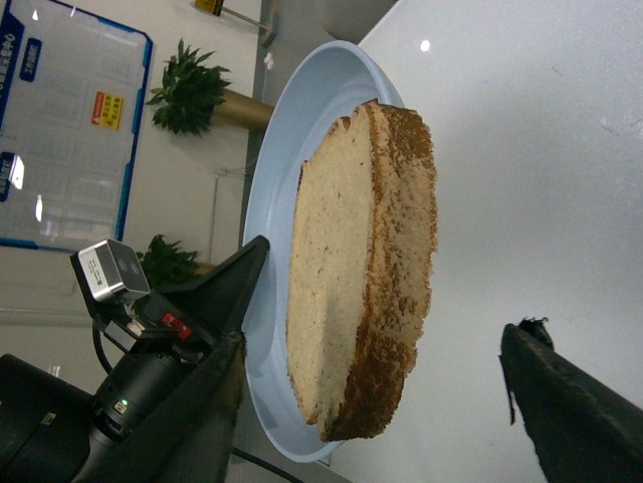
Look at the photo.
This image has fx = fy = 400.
- what is distance of the surface at (x=277, y=175) to the camera
Tell me briefly.
- The surface at (x=277, y=175) sits about 10.9 inches away.
- how much deeper in the frame is the surface at (x=484, y=39) than the surface at (x=140, y=418)
Tell me briefly.
- Something like 10.3 inches.
- Which sits closer to the camera, the surface at (x=351, y=172) or the surface at (x=260, y=202), in this frame? Tell me briefly.
- The surface at (x=351, y=172).
